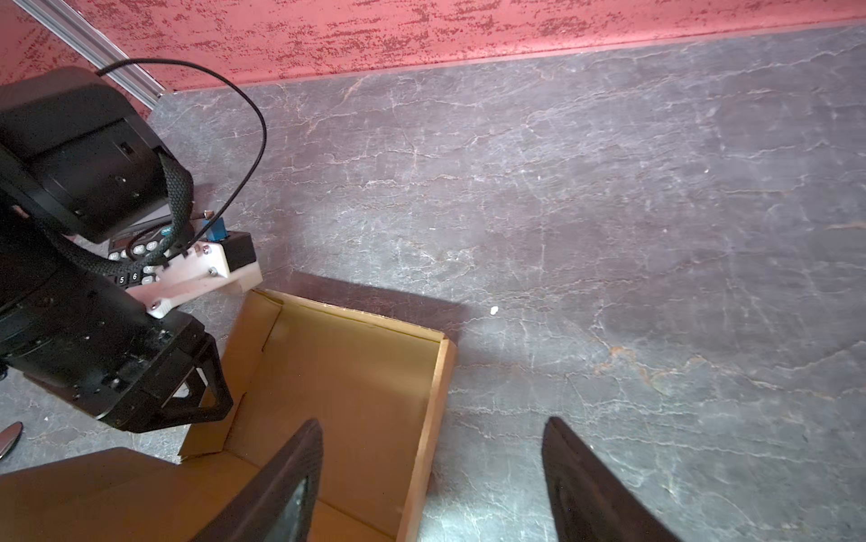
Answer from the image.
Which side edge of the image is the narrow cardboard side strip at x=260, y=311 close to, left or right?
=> left
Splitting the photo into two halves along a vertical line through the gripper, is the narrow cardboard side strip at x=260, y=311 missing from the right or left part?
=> right
